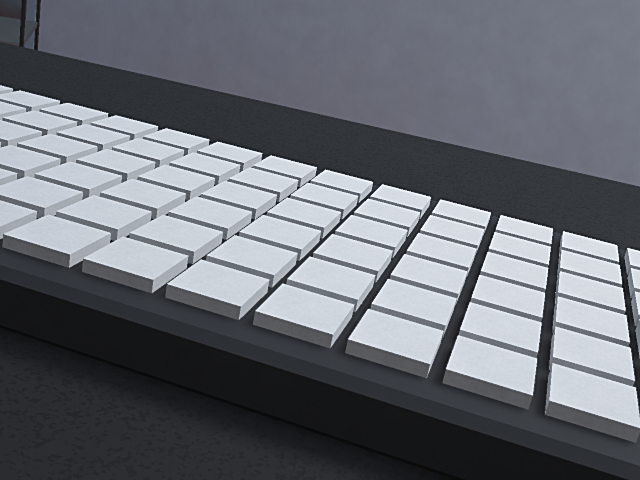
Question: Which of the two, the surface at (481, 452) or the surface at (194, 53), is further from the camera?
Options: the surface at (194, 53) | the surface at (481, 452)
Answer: the surface at (194, 53)

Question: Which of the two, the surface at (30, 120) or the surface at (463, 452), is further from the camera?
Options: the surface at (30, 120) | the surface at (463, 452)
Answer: the surface at (30, 120)

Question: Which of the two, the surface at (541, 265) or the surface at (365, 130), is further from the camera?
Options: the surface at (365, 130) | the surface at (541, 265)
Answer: the surface at (365, 130)

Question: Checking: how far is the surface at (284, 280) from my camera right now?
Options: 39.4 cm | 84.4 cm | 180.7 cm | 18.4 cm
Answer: 18.4 cm

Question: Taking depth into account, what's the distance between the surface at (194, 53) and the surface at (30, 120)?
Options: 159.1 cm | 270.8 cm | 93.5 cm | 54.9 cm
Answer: 270.8 cm

